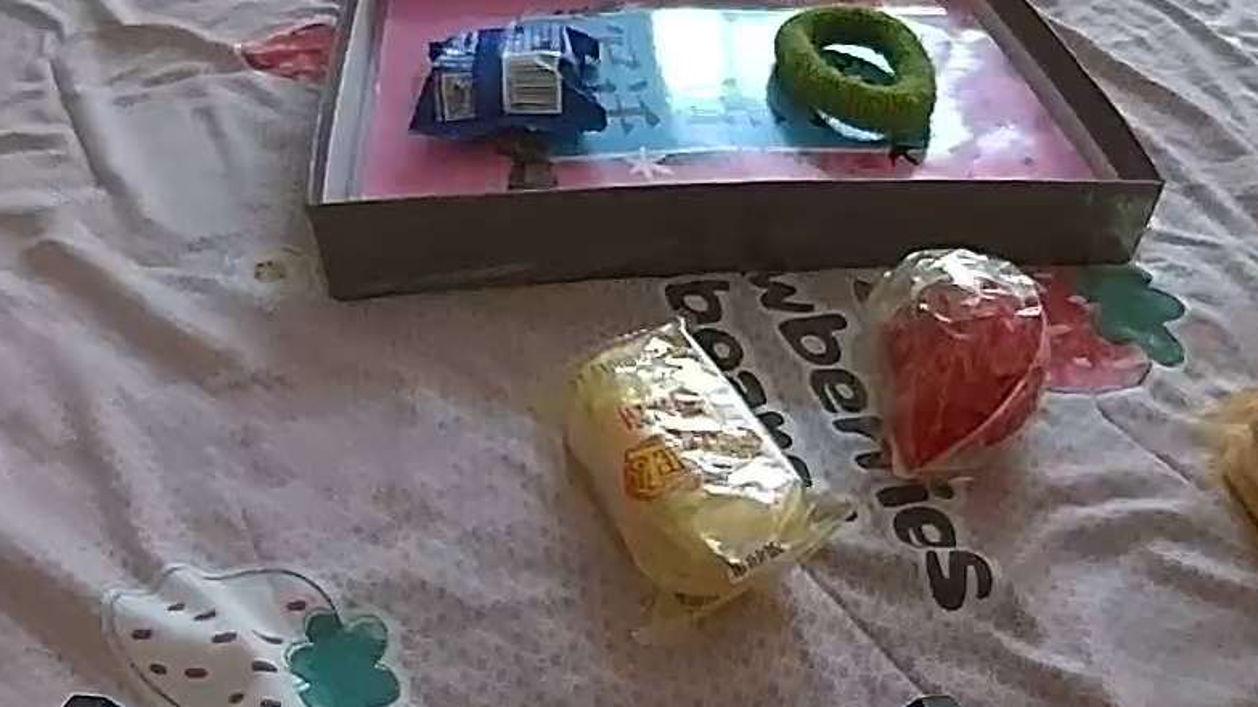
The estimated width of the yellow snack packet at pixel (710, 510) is 4.5 cm.
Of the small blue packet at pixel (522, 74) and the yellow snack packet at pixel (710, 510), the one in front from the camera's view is the yellow snack packet.
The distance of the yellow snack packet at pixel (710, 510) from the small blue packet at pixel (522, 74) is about 19.9 cm.
